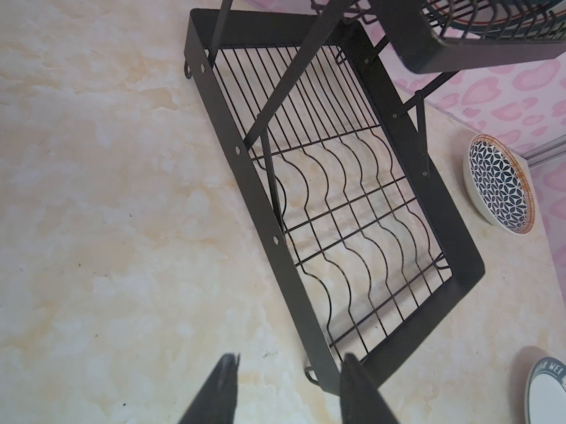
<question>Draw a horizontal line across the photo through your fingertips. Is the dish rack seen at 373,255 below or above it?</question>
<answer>above</answer>
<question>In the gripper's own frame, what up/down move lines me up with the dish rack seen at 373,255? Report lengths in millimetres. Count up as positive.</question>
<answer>-141</answer>
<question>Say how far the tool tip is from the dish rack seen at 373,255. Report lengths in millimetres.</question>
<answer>319</answer>
